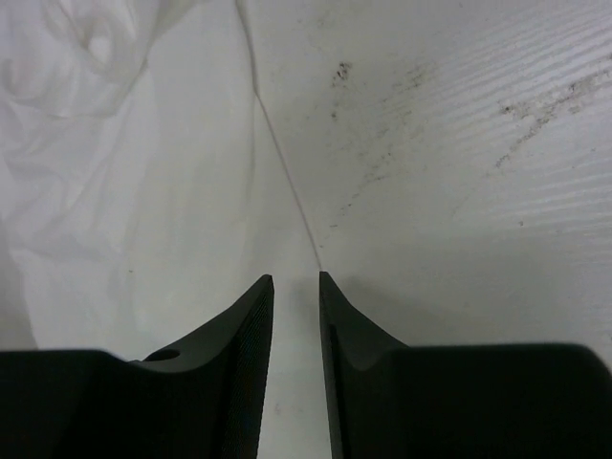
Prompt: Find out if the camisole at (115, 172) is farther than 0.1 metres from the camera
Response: yep

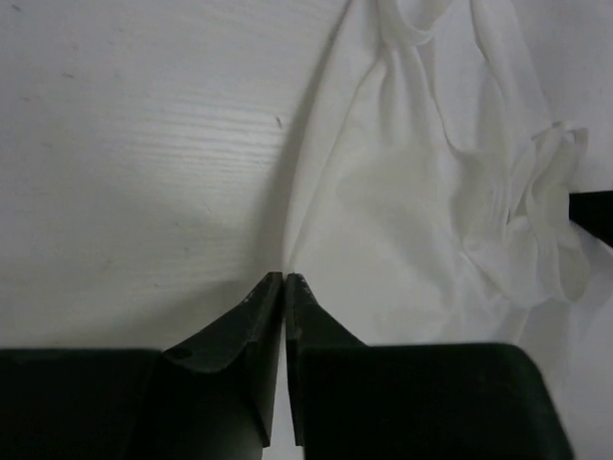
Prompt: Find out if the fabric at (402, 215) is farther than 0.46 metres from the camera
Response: nope

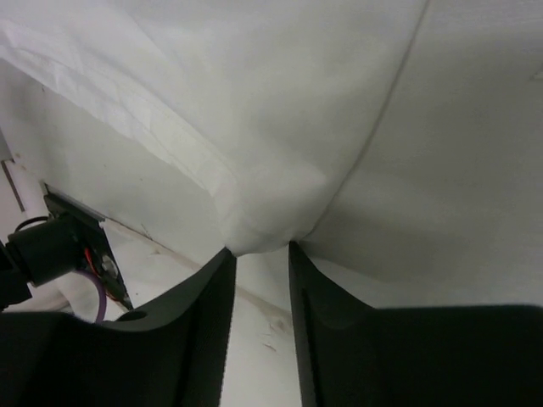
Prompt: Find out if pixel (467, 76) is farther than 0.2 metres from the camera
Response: nope

